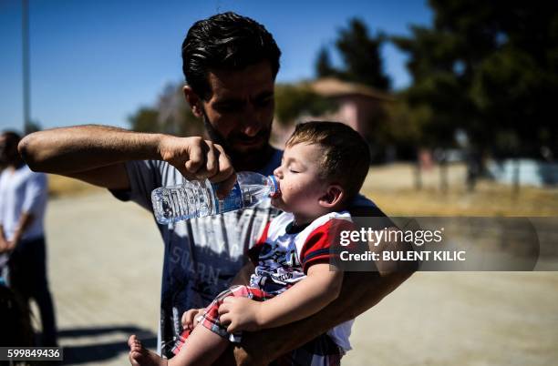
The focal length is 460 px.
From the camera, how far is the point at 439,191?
19703mm

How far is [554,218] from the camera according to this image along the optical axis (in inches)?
84.0

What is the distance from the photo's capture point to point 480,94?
20562 mm

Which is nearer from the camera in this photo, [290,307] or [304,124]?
[290,307]

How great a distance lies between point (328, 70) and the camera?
7250 centimetres

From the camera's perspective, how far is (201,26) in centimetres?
202

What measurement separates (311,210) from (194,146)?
509 millimetres

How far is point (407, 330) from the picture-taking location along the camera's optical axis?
223 inches

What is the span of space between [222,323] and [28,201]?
4.47m

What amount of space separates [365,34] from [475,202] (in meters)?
53.7

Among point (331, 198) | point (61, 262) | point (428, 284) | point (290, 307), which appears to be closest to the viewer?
point (290, 307)

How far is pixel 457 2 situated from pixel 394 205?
14.7m

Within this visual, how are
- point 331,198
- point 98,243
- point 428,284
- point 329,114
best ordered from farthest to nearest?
point 329,114, point 98,243, point 428,284, point 331,198

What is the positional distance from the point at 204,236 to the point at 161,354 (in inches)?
20.2

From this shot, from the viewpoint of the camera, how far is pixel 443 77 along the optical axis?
24094 millimetres

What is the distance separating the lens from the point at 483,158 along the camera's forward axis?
93.0 ft

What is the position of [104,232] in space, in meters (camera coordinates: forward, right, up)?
(13.58, -5.20, -1.48)

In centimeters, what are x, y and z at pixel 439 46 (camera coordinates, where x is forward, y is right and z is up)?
(2506, 885, 749)

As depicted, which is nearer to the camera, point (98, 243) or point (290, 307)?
point (290, 307)

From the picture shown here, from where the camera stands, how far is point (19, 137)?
539 cm

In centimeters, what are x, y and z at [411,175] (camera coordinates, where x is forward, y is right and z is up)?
(3356, 977, 57)

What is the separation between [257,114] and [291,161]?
37 centimetres

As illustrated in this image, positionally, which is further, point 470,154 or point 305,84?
point 305,84
